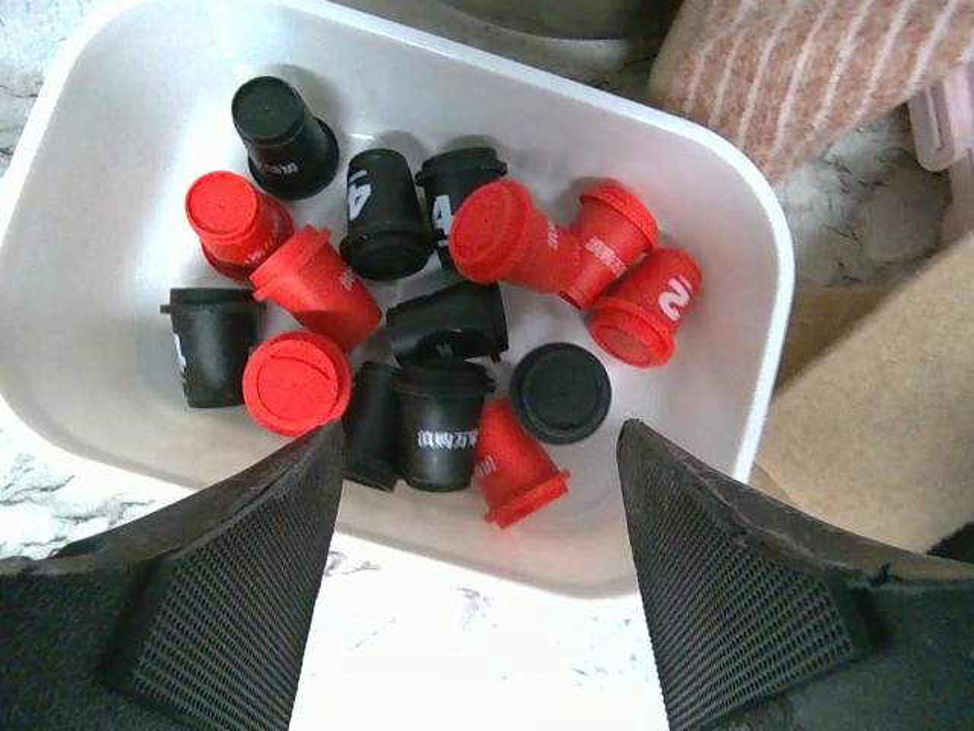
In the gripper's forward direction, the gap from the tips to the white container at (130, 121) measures 5 in.
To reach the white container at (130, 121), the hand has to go left.
